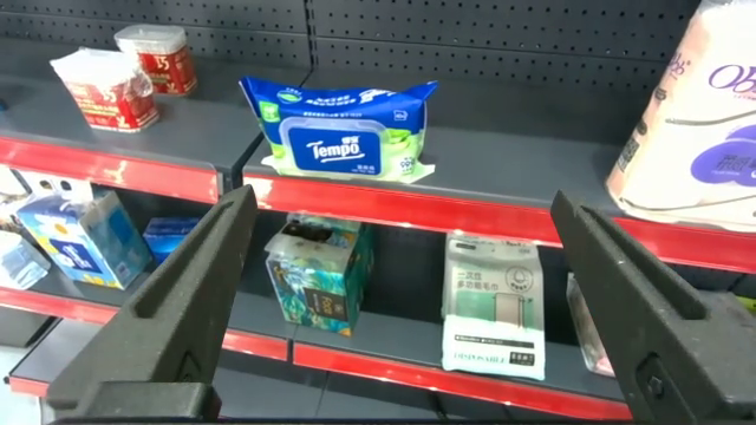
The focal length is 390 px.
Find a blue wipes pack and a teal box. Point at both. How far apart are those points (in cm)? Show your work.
Blue wipes pack: at (343, 133), depth: about 38.3 cm
Teal box: at (90, 240), depth: about 68.6 cm
Gap across the image: about 48.9 cm
Depth gap = 68.6 - 38.3 = 30.3 cm
Straight-line distance = sqrt(gap across the image^2 + depth gap^2) = sqrt(48.9^2 + 30.3^2) = 57.5 cm
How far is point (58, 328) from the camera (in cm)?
113.7
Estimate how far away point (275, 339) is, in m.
0.703
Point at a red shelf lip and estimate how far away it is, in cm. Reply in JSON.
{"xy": [167, 178], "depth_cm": 45.6}
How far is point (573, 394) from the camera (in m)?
0.659
